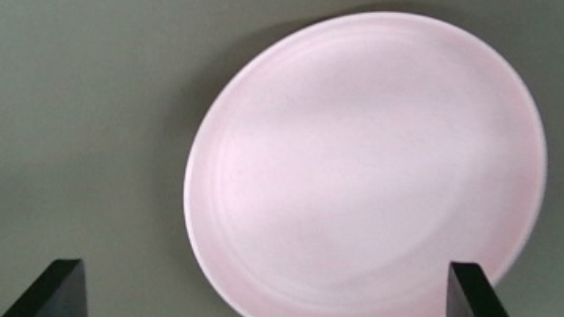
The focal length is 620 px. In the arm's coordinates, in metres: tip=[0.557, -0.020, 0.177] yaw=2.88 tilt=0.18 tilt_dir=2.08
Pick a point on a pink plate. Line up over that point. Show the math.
Pink plate: pixel (371, 154)
Spot straight below the gripper: (244, 113)
Offset right in the picture ≈ 0.072 m
Offset up in the picture ≈ -0.030 m
Picture right, in the arm's axes = (cos(yaw), sin(yaw)) = (cos(2.88), sin(2.88)) = (-0.966, 0.259)
Picture up, in the arm's axes = (-sin(yaw), cos(yaw)) = (-0.259, -0.966)
Move = offset right · picture right + offset up · picture up = 0.072 · (-0.966, 0.259) + (-0.030) · (-0.259, -0.966) = (-0.062, 0.048) m
Target = tip + move = (0.557, -0.020) + (-0.062, 0.048) = (0.495, 0.028) m
Length of the move = √((-0.062)² + 0.048²) = 0.078 m
Lined up before moving (within 0.02 m)? 0.078 ≥ 0.02, so no
